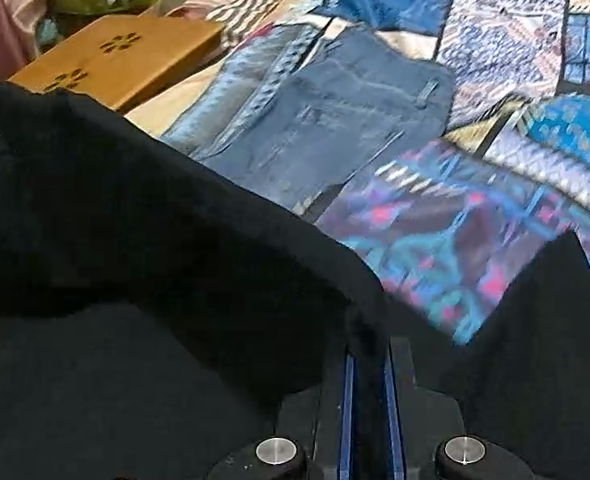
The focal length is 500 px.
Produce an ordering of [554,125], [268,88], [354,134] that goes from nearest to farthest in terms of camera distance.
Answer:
[554,125]
[354,134]
[268,88]

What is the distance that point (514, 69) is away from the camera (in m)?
0.562

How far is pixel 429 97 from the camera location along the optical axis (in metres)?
0.526

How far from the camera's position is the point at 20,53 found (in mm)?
1458

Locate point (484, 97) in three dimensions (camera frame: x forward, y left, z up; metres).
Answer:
(0.523, -0.213, 0.163)

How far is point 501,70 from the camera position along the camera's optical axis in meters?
0.565

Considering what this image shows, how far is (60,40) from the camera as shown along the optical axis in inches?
62.50

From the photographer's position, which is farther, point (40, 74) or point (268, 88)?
point (40, 74)

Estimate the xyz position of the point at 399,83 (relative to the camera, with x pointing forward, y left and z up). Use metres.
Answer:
(0.546, -0.117, 0.180)

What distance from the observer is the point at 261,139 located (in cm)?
51.9

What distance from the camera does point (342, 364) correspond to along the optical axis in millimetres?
106

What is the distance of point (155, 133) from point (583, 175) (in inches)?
17.22

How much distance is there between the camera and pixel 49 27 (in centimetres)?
153.3

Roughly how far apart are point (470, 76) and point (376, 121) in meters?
0.166

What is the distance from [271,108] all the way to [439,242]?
0.300m

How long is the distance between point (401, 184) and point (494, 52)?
1.159 feet

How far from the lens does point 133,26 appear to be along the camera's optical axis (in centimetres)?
85.0

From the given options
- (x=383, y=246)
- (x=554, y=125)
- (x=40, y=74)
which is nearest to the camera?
(x=383, y=246)

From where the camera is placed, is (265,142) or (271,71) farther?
(271,71)

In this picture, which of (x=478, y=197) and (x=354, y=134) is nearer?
(x=478, y=197)

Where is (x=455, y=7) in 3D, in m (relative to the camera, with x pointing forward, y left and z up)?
(0.616, -0.216, 0.325)

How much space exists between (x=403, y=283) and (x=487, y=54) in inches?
16.86

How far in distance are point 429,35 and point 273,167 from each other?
1.003ft
